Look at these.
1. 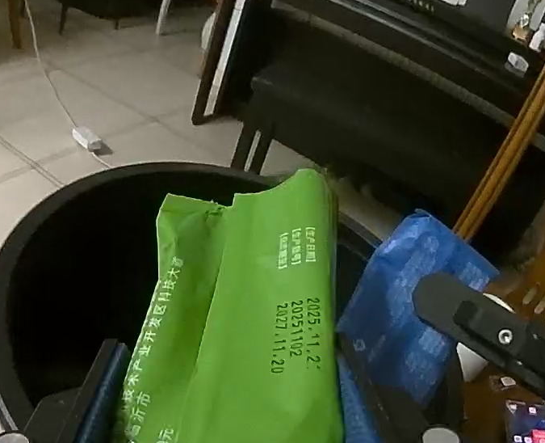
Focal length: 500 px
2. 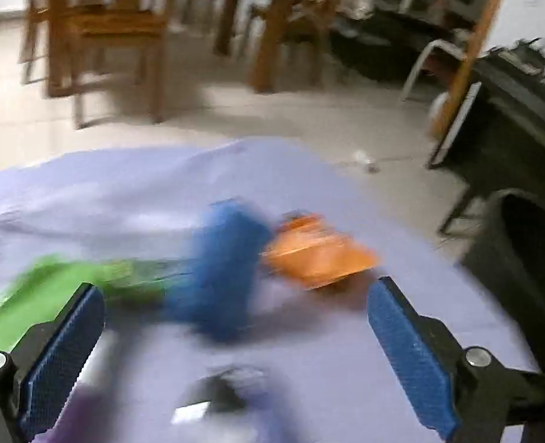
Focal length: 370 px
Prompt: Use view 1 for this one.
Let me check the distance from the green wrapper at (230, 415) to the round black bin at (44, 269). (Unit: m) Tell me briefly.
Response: Looks like 0.20 metres.

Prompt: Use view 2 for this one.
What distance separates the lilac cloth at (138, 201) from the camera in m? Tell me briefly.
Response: Close to 0.27 metres.

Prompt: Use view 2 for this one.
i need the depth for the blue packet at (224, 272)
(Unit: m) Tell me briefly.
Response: Maybe 0.19 metres.

